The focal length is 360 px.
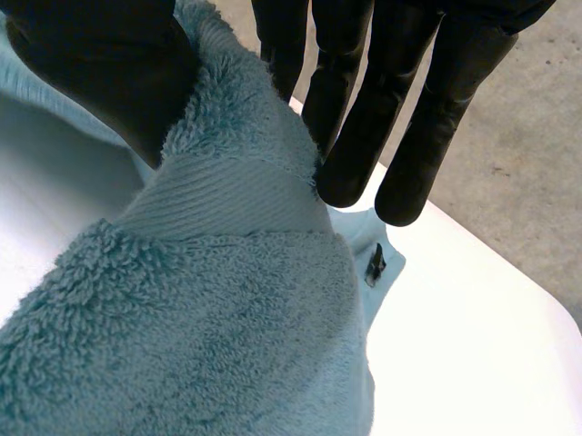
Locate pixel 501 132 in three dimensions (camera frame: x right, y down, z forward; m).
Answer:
(0.334, -0.130, 0.555)

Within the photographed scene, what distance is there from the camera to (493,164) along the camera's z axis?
0.574 metres

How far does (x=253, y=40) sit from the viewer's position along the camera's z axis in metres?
0.695

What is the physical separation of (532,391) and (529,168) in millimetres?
352

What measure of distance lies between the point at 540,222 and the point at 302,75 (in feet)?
1.565

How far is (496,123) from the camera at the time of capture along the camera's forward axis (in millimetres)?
556

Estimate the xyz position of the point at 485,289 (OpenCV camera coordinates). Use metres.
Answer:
(0.263, 0.099, 0.474)

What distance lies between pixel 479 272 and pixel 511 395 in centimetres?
22.5

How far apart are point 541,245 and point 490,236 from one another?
0.074 meters

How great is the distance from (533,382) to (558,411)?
28 mm

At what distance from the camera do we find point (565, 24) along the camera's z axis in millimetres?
485

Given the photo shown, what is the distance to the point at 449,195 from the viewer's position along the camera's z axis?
2.027 feet

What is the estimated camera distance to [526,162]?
1.814ft

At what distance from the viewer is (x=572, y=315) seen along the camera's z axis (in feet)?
1.920

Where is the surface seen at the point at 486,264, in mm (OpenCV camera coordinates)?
(303, 76, 545)

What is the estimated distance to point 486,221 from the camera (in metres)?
0.603

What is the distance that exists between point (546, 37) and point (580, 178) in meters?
0.210

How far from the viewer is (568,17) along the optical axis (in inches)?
18.96
